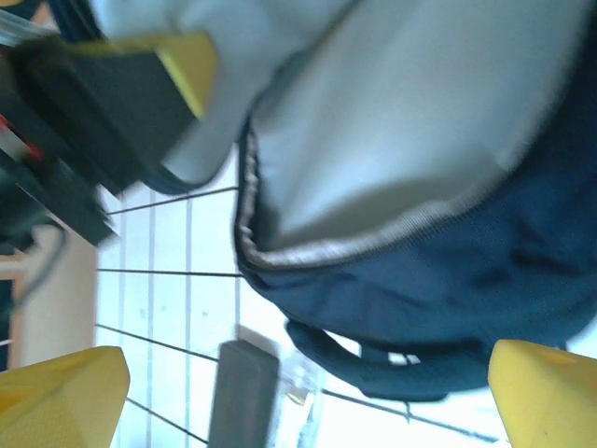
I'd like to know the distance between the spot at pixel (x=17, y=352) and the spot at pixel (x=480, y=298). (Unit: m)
Approx. 0.762 m.

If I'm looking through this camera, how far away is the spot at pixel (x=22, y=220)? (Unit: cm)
Approx. 15.6 cm.

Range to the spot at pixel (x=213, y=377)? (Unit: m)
Approx. 0.434 m.

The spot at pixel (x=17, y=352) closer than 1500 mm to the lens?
Yes.

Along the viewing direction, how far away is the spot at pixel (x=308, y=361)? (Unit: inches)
Approx. 13.2 in.

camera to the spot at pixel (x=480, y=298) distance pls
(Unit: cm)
Approx. 15.7 cm.

